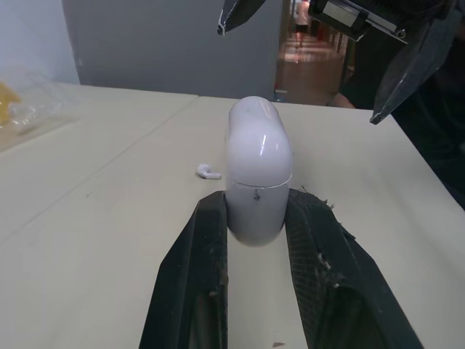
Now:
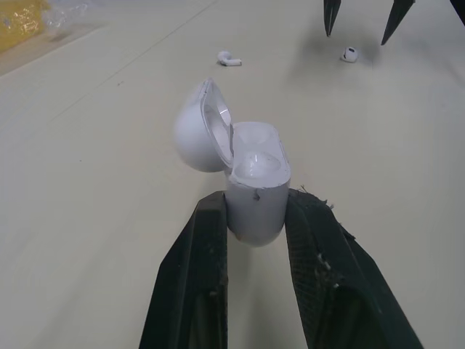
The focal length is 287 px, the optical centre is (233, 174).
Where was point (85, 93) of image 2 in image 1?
[48, 205]
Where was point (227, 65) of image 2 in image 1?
[206, 178]
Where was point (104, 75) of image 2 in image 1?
[73, 182]
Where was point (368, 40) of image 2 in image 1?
[338, 156]
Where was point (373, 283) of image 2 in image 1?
on the gripper
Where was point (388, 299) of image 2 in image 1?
on the gripper
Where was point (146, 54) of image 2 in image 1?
[120, 158]
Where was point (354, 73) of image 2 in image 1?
[332, 194]
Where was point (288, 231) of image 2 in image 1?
on the gripper
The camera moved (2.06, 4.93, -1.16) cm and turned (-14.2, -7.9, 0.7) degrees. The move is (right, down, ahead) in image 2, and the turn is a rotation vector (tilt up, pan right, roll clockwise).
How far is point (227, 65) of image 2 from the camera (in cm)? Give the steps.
Same point in image 1: (206, 178)
Lens distortion: small
With the camera's turn undone = (206, 178) rotated by (14.2, 7.9, -0.7) degrees = (245, 106)
Shift in y = 106 - 65 = 41 px
Pixels from centre = 106 - 174 = -68 px
Depth = (focal length · move down - pixels from centre · move ahead) / shift = (287 · 4.93 - (-68) · (-1.16)) / 41 = (1414.91 - 78.88) / 41 = 1336.03 / 41 = 32.6 cm
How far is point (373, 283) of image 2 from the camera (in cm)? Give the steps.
Same point in image 1: it moves with the camera, so can't triangulate
Depth ≈ 6.1 cm
